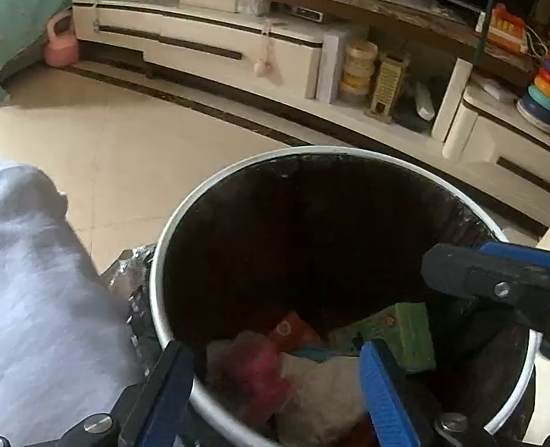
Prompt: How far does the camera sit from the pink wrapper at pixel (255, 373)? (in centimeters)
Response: 19.5 cm.

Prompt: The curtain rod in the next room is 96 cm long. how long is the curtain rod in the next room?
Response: 96 cm

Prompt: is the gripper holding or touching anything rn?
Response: The gripper doesn't appear to be holding anything.

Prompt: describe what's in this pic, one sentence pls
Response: A gripper is over a round bin with a black liner and some trash inside, on a tiled floor with a low white cabinet behind it.

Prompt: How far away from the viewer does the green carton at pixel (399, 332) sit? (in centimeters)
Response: 22.3 cm.

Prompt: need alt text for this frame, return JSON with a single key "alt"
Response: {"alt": "Wrist camera view of a gripper above a black-lined bin holding a green box and crumpled pink and white trash"}

